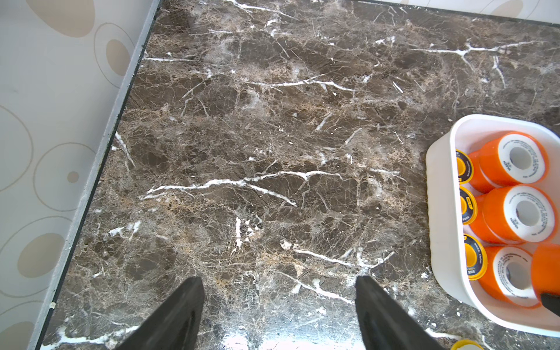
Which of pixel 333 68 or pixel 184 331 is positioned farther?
pixel 333 68

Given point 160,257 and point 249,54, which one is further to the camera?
point 249,54

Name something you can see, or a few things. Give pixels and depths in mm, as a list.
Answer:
- box (439, 211): 273 mm

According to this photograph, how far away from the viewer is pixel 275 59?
1.213ft

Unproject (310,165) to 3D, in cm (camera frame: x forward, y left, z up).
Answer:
(31.7, -5.3, 1.3)

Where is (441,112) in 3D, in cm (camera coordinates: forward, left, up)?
(35.0, -29.3, 10.4)

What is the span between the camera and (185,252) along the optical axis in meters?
0.280

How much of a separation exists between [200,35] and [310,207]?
0.369 m

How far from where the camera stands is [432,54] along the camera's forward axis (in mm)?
383

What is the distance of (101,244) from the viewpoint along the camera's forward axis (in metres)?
0.279

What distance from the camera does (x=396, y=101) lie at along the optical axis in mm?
353

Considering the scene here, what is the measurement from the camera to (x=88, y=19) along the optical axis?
31.6 cm

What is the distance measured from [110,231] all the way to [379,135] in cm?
44.3

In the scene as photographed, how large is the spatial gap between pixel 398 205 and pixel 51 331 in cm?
50.4

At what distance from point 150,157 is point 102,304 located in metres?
0.198

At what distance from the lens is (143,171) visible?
1.010 feet

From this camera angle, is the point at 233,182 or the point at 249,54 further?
the point at 249,54

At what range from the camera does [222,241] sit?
28.5 cm
